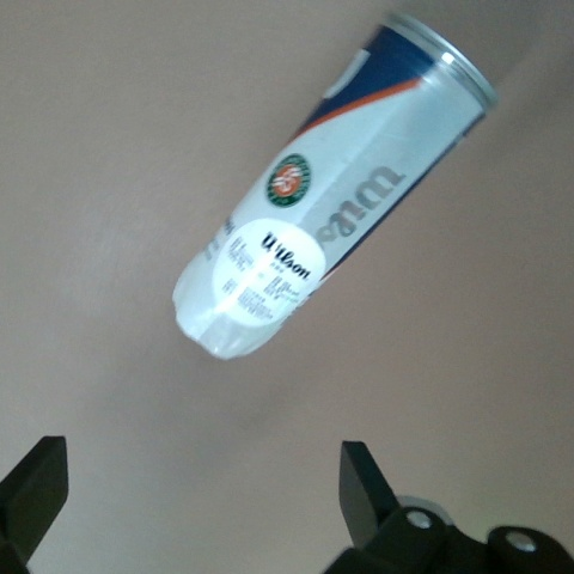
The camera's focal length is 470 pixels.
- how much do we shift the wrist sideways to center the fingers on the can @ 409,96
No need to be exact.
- To line the gripper up with the can @ 409,96, it needs to move 0.09m to the right.
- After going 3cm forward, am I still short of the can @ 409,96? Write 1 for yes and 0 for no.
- 1
